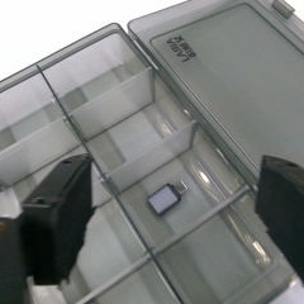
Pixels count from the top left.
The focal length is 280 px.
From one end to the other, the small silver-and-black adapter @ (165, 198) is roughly 2.7 cm.
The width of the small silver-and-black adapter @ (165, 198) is 1.3 cm.
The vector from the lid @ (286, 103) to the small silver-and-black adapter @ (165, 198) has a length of 11.8 cm.
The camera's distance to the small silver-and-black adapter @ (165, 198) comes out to 18.2 cm.
